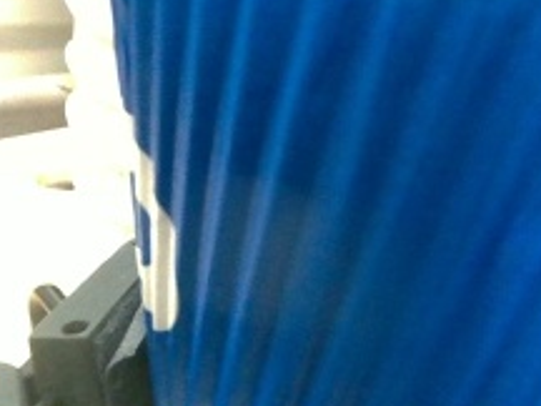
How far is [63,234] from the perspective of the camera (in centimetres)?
41.1

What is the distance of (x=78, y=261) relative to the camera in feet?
1.26

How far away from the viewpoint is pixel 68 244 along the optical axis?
0.40 metres

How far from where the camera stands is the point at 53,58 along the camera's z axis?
1.82m

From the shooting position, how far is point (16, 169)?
479 mm

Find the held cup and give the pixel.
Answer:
(452,231)

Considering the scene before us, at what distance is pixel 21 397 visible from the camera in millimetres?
67
